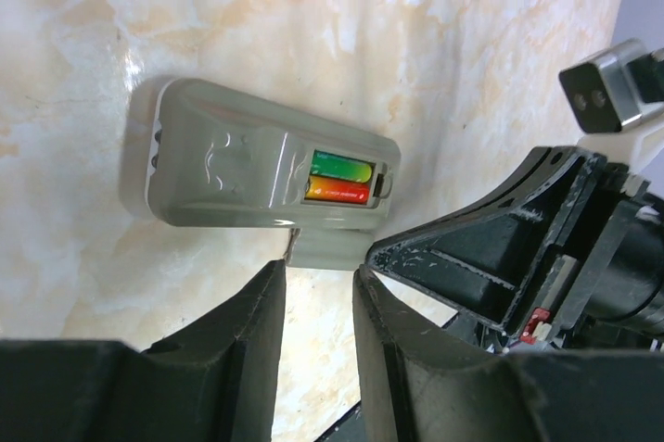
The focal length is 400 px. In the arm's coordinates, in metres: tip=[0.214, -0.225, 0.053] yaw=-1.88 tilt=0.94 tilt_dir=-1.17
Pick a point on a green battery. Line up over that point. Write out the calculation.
Green battery: at (342, 167)
Going straight down, the gripper lands at: (246, 244)
Gap right in the image ≈ 0.039 m
Gap up in the image ≈ 0.032 m
Image right, in the arm's axes = (cos(yaw), sin(yaw)) = (cos(-1.88), sin(-1.88)) = (-0.304, -0.953)
Image up, in the arm's axes = (-sin(yaw), cos(yaw)) = (0.953, -0.304)
Move = gap right × image right + gap up × image up = 0.039 × (-0.304, -0.953) + 0.032 × (0.953, -0.304) = (0.019, -0.047) m
Target = tip + move = (0.214, -0.225) + (0.019, -0.047) = (0.233, -0.272) m
Length of the move = √(0.019² + (-0.047)²) = 0.051 m
Lined up before the move (within 0.02 m)? 0.051 ≥ 0.02, so no
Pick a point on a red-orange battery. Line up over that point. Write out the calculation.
Red-orange battery: at (338, 192)
Going straight down, the gripper lands at: (246, 244)
Gap right in the image ≈ 0.037 m
Gap up in the image ≈ 0.021 m
Image right, in the arm's axes = (cos(yaw), sin(yaw)) = (cos(-1.88), sin(-1.88)) = (-0.304, -0.953)
Image up, in the arm's axes = (-sin(yaw), cos(yaw)) = (0.953, -0.304)
Move = gap right × image right + gap up × image up = 0.037 × (-0.304, -0.953) + 0.021 × (0.953, -0.304) = (0.009, -0.042) m
Target = tip + move = (0.214, -0.225) + (0.009, -0.042) = (0.223, -0.267) m
Length of the move = √(0.009² + (-0.042)²) = 0.043 m
Lined up before the move (within 0.02 m)? 0.043 ≥ 0.02, so no
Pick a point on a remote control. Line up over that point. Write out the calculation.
Remote control: at (242, 167)
Going straight down, the gripper lands at: (246, 244)
Gap right in the image ≈ -0.016 m
Gap up in the image ≈ 0.040 m
Image right, in the arm's axes = (cos(yaw), sin(yaw)) = (cos(-1.88), sin(-1.88)) = (-0.304, -0.953)
Image up, in the arm's axes = (-sin(yaw), cos(yaw)) = (0.953, -0.304)
Move = gap right × image right + gap up × image up = -0.016 × (-0.304, -0.953) + 0.040 × (0.953, -0.304) = (0.043, 0.003) m
Target = tip + move = (0.214, -0.225) + (0.043, 0.003) = (0.257, -0.222) m
Length of the move = √(0.043² + 0.003²) = 0.043 m
Lined up before the move (within 0.02 m)? 0.043 ≥ 0.02, so no
